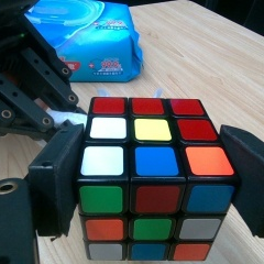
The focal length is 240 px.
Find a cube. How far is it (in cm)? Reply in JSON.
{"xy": [150, 165], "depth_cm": 7.4}
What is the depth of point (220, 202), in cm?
7.7
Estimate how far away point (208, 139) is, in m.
0.085
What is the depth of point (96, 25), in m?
0.287
